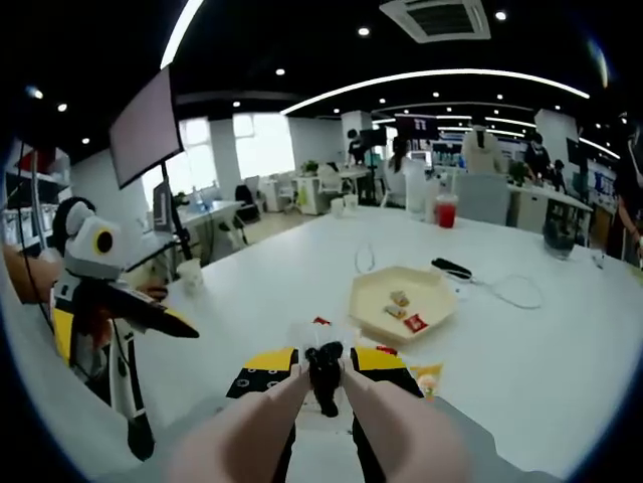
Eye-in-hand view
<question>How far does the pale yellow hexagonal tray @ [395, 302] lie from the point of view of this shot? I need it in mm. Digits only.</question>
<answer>399</answer>
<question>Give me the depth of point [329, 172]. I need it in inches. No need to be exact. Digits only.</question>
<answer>136</answer>
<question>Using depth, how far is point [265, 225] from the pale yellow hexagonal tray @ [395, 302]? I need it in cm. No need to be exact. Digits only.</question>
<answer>384</answer>
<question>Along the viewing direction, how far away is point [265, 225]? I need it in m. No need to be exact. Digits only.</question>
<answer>3.98</answer>
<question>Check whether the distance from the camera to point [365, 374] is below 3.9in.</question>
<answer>Yes</answer>
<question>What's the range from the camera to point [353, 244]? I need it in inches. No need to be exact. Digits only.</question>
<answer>28</answer>
